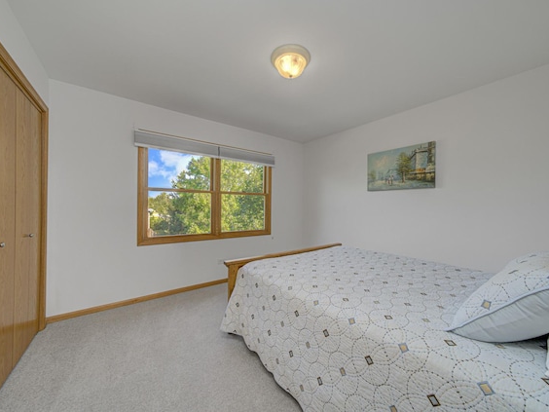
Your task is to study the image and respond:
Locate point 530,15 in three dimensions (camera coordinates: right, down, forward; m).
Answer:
(1.72, -1.28, 1.40)

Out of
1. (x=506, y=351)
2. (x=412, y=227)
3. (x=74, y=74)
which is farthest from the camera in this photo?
(x=412, y=227)

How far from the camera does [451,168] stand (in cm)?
247

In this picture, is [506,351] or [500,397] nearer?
[500,397]

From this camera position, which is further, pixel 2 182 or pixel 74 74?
pixel 74 74

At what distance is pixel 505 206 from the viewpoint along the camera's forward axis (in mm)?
2104

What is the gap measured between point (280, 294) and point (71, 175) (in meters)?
2.59

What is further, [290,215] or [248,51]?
[290,215]

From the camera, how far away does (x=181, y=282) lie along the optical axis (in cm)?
317

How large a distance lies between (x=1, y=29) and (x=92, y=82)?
3.30 ft

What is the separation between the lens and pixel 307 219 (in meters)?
4.37

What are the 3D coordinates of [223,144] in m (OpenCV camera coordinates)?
(-0.77, -0.94, 3.49)

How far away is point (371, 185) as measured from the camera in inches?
128

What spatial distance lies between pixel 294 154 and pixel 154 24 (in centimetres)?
300

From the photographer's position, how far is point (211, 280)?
3424 millimetres

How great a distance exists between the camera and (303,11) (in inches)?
57.8

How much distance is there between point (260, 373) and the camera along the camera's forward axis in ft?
5.36

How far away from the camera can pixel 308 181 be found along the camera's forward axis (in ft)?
14.3

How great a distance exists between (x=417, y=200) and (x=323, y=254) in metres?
1.45

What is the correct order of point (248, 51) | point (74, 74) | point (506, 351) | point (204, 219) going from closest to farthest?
point (506, 351) → point (248, 51) → point (74, 74) → point (204, 219)

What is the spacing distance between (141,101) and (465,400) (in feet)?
12.1

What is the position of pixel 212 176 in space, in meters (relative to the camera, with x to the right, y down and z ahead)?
(-0.93, -0.45, 3.49)

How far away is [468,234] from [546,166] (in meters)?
0.88
